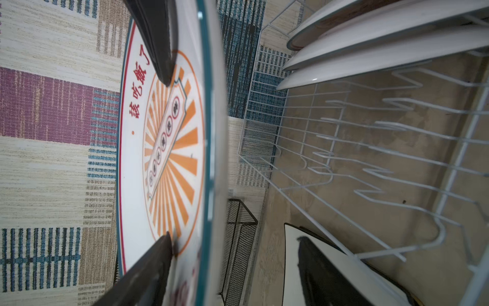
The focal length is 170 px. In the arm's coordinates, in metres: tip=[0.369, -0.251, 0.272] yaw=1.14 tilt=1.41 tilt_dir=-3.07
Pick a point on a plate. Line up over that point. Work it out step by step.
Plate: pixel (308, 75)
Going straight down, the gripper lands at: (484, 253)
Error right in the image ≈ 0.030 m (measured parallel to the ground, though from here the point appears left of the landing spot)
Error up in the image ≈ 0.131 m
Image right, in the arm's axes = (cos(yaw), sin(yaw)) = (cos(1.14), sin(1.14)) = (0.418, 0.909)
Image up, in the arm's axes = (-sin(yaw), cos(yaw)) = (-0.909, 0.418)
Move = error right × image right + error up × image up = 0.030 × (0.418, 0.909) + 0.131 × (-0.909, 0.418) = (-0.107, 0.082) m
Target = tip + move = (0.369, -0.251) + (-0.107, 0.082) = (0.262, -0.169) m
Distance to move = √((-0.107)² + 0.082²) = 0.135 m
Already lined up (within 0.02 m)? 0.135 ≥ 0.02, so no
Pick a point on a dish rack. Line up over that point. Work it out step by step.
Dish rack: pixel (376, 139)
Going straight down, the gripper lands at: (484, 253)
Error right in the image ≈ -0.030 m
Error up in the image ≈ 0.144 m
Image right, in the arm's axes = (cos(yaw), sin(yaw)) = (cos(1.14), sin(1.14)) = (0.418, 0.909)
Image up, in the arm's axes = (-sin(yaw), cos(yaw)) = (-0.909, 0.418)
Move = error right × image right + error up × image up = -0.030 × (0.418, 0.909) + 0.144 × (-0.909, 0.418) = (-0.143, 0.033) m
Target = tip + move = (0.369, -0.251) + (-0.143, 0.033) = (0.226, -0.218) m
Distance to move = √((-0.143)² + 0.033²) = 0.147 m
Already lined up (within 0.02 m)? 0.147 ≥ 0.02, so no
